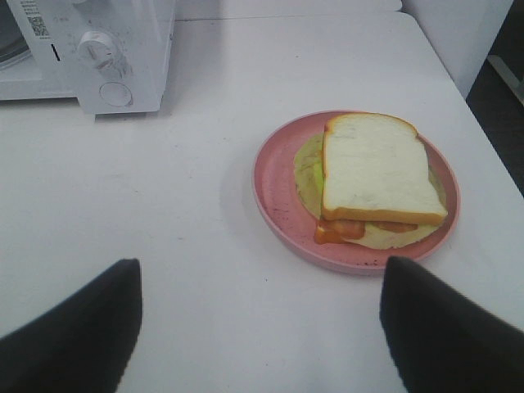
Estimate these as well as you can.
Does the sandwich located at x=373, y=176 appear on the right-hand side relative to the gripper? yep
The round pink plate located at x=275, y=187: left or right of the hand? right
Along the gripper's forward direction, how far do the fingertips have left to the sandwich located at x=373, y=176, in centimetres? 26.4
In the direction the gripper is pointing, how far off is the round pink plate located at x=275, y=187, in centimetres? 31.1
